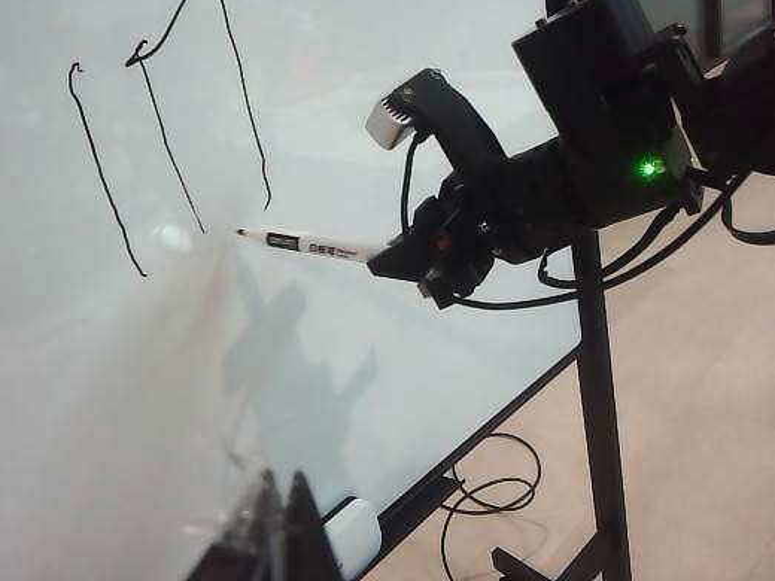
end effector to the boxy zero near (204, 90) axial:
16.4 inches
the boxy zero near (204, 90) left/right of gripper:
left
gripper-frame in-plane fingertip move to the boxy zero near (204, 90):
3.9 inches to the left, 2.9 inches down
